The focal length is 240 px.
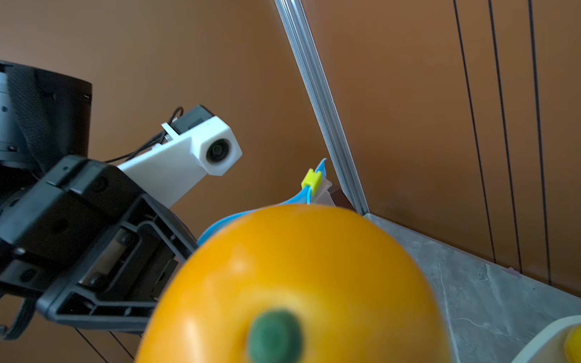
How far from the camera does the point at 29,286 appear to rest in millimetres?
113

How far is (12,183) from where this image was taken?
6.18 inches

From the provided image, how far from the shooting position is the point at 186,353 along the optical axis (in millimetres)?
55

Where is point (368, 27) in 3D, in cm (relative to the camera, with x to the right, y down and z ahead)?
(14.2, -26.4, 42.7)

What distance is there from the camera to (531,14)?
10.12 inches

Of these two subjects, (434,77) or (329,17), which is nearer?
(434,77)

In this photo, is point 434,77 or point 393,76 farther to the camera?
point 393,76

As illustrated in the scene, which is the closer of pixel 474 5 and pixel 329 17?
pixel 474 5

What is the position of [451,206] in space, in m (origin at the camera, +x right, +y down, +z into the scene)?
(0.316, 0.045, 0.471)

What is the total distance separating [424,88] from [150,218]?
435 mm

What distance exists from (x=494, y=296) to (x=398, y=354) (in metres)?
0.459

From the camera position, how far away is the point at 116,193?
0.128m

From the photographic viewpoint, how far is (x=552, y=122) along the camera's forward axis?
287mm

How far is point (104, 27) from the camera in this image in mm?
423

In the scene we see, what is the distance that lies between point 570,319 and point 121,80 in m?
0.721

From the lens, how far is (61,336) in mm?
481

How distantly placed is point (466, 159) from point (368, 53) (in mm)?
251
